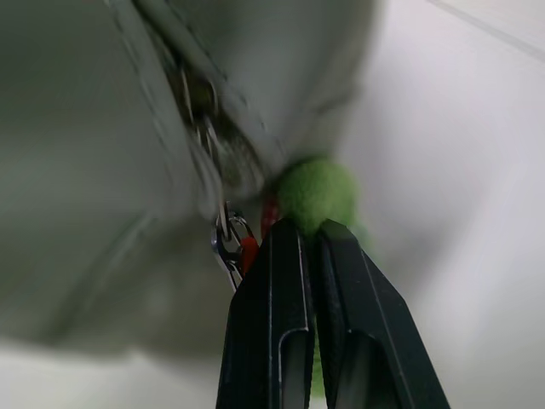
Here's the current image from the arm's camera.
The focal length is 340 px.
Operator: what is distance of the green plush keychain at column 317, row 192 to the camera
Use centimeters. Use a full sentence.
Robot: Seen from the camera, the green plush keychain at column 317, row 192 lies at a depth of 8.9 cm.
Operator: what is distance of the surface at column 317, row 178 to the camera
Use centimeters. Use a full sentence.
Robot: Seen from the camera, the surface at column 317, row 178 lies at a depth of 9.1 cm.
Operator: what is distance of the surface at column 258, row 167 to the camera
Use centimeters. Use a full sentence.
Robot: Seen from the camera, the surface at column 258, row 167 lies at a depth of 8.6 cm.
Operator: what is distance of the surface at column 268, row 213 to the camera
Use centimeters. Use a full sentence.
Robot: Seen from the camera, the surface at column 268, row 213 lies at a depth of 9.3 cm.
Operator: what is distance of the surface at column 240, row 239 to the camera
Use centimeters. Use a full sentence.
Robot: Seen from the camera, the surface at column 240, row 239 lies at a depth of 9.0 cm.
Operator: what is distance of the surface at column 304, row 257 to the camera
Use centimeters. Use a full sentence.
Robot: Seen from the camera, the surface at column 304, row 257 lies at a depth of 7.3 cm.
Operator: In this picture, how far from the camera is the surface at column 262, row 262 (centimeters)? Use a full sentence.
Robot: The surface at column 262, row 262 lies at roughly 7.0 cm from the camera.
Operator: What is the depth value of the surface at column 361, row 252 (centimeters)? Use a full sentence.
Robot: The scene depth at the surface at column 361, row 252 is 7.4 cm.
